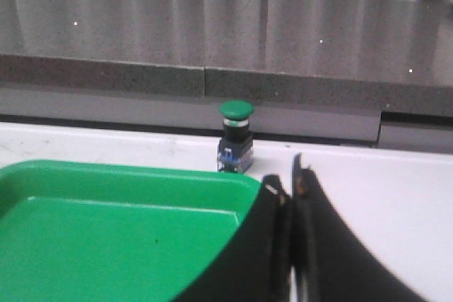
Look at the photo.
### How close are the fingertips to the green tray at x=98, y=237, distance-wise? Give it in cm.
32.6

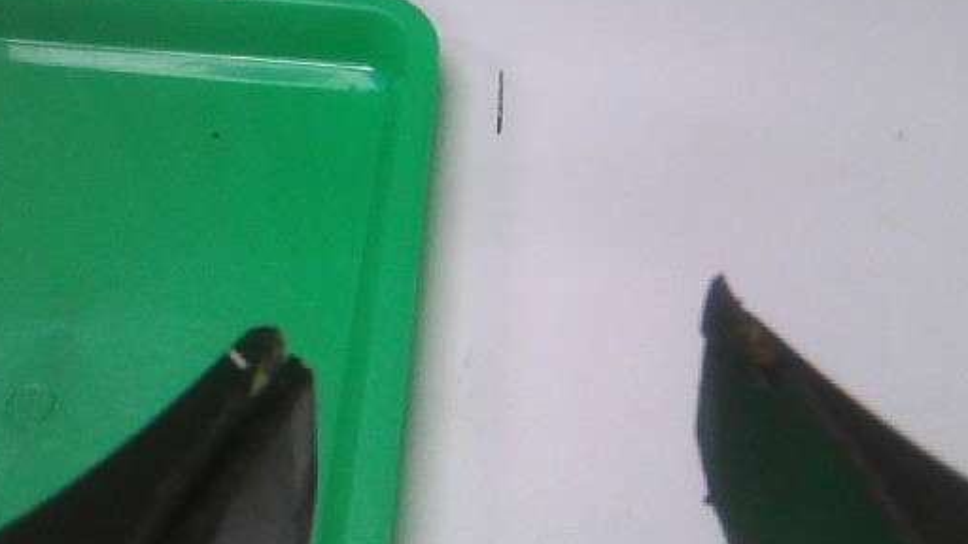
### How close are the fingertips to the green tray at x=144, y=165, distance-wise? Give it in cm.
31.0

